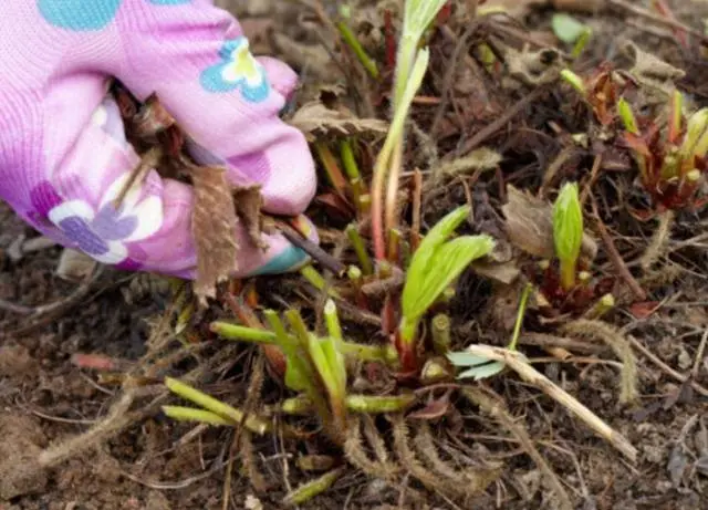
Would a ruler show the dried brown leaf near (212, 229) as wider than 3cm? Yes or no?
No.
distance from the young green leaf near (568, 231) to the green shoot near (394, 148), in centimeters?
6.2cm.
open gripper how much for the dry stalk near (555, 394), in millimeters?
3mm.
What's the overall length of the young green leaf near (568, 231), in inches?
1.1in.
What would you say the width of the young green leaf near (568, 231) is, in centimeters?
0.8cm.
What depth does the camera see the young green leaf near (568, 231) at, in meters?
0.451m.
